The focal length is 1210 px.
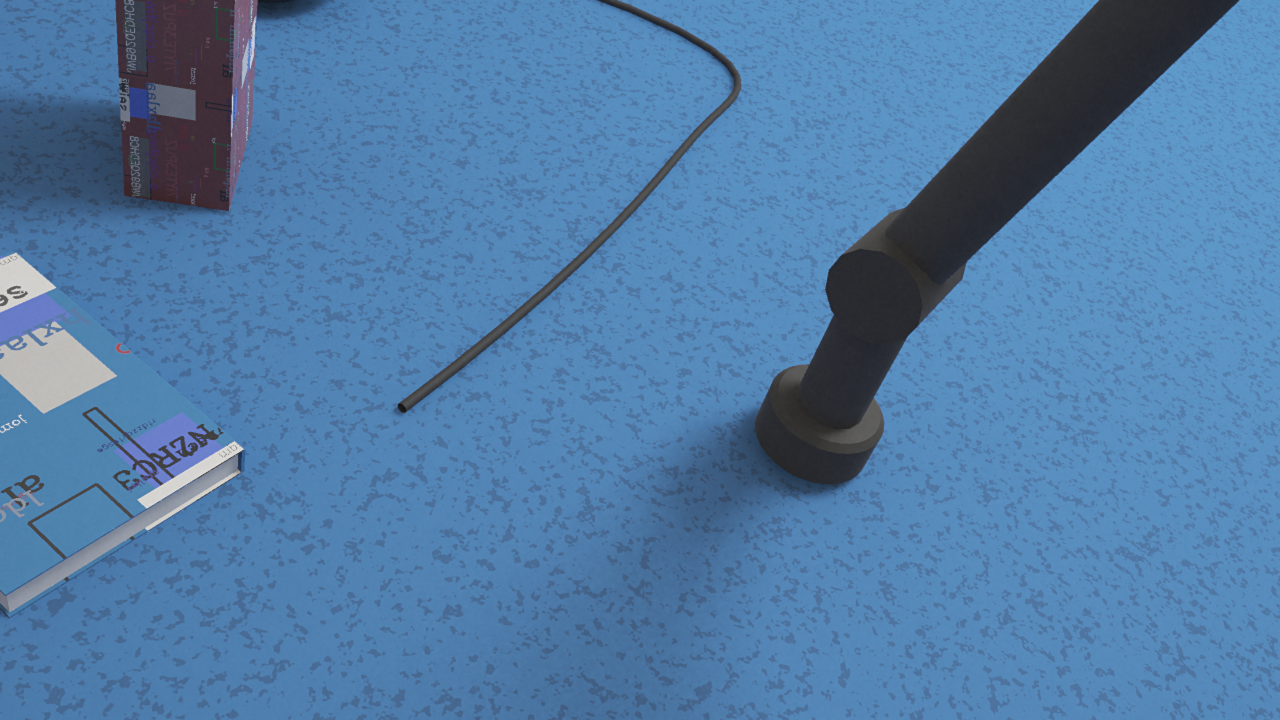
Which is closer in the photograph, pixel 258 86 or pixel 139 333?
pixel 139 333

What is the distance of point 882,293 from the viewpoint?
605 mm

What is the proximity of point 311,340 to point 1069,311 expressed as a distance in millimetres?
543

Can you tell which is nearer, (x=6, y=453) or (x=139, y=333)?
(x=6, y=453)

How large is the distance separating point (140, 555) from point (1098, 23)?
0.480m

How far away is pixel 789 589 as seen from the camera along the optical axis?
2.086 ft

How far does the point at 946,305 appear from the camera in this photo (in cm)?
85.4

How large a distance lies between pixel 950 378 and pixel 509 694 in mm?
387

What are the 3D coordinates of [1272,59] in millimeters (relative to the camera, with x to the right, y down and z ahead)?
(704, -335, 1345)

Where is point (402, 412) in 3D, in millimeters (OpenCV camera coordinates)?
(-129, 28, 655)

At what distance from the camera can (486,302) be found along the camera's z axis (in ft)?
2.411

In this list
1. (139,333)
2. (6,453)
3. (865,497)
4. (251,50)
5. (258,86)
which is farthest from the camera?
(258,86)

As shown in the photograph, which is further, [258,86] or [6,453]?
[258,86]

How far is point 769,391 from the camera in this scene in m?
0.696

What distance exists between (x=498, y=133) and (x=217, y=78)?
0.775ft

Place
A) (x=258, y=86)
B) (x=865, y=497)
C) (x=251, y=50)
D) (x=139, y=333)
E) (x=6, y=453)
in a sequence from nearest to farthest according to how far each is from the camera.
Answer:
1. (x=6, y=453)
2. (x=139, y=333)
3. (x=865, y=497)
4. (x=251, y=50)
5. (x=258, y=86)

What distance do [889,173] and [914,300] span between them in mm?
390

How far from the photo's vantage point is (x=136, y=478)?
0.562m

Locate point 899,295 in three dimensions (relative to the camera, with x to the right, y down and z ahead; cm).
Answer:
(12.9, -3.2, 60.0)

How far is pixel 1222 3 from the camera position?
47.2 cm

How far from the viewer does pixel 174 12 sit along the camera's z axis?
2.101 feet

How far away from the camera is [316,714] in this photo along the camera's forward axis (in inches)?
20.52

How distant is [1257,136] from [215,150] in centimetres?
98.9
